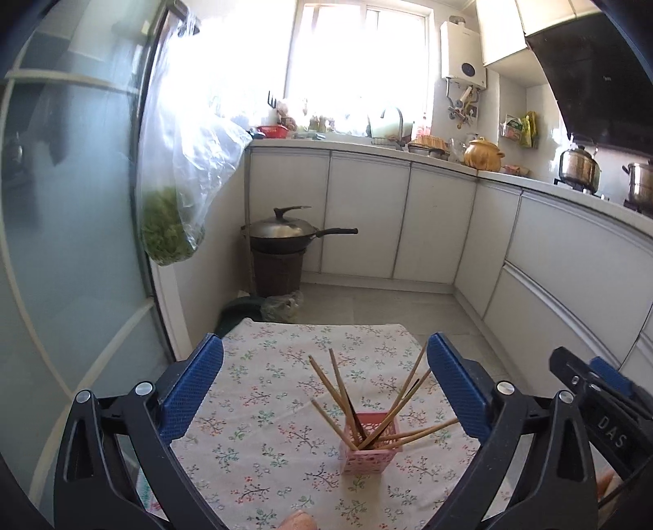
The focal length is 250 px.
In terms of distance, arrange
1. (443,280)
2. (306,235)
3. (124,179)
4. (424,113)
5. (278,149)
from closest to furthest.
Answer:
(124,179) → (306,235) → (278,149) → (443,280) → (424,113)

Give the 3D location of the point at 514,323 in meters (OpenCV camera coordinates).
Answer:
(0.765, 0.231, 0.798)

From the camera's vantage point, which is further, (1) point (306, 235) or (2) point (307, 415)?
(1) point (306, 235)

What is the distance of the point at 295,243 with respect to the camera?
1008 millimetres

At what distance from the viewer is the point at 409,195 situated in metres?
1.19

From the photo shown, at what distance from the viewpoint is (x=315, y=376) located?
1.603 feet

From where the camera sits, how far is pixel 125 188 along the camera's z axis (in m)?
0.28

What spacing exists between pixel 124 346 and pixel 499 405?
45.2 centimetres

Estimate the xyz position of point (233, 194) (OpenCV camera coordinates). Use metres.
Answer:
(-0.401, -0.311, 1.001)

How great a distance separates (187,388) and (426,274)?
1.44 metres

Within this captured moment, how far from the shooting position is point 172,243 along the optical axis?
0.894ft

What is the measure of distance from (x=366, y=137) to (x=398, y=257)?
2.837 ft

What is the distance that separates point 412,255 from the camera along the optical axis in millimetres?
1322

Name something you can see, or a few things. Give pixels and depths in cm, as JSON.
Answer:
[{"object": "lidded wok", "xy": [286, 232], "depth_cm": 98.9}, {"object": "floral tablecloth", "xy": [261, 408], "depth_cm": 40.7}, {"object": "pink perforated holder", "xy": [370, 453], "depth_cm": 25.5}]

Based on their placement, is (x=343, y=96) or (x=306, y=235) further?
(x=343, y=96)

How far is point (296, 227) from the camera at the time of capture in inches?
40.87

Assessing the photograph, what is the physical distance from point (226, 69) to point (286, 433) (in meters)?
1.05

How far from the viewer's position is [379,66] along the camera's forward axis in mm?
1417
